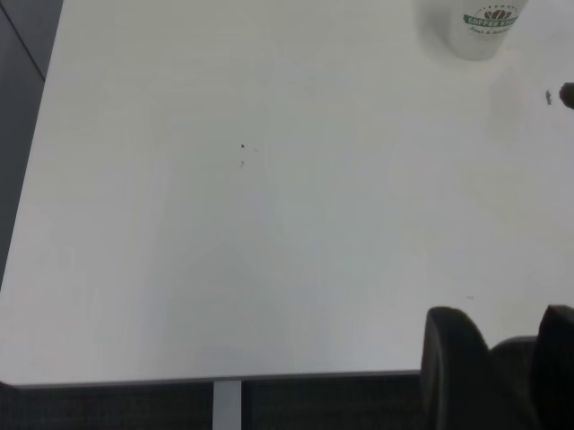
Looking at this photo, what's the depth of point (504, 270)? I need it in metres. Return JSON.
=> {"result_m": 0.503}
Any idea how far point (193, 37) is from point (504, 270)? I need it in metres. Return JSON.
=> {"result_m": 0.426}
which is deeper point (129, 326) or point (352, 405)
Return JSON.
=> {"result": "point (352, 405)"}
What's the camera depth reading for point (383, 280)? I need it in metres. Return JSON.
=> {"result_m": 0.500}
How far does the camera sit from point (560, 75)? I need it in metres. Return JSON.
=> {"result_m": 0.604}
How much distance separates the camera from point (407, 183)? I need it in metres. Return JSON.
=> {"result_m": 0.547}
Tell me the distance from the camera to point (193, 37). I need it in metres. Return JSON.
=> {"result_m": 0.643}
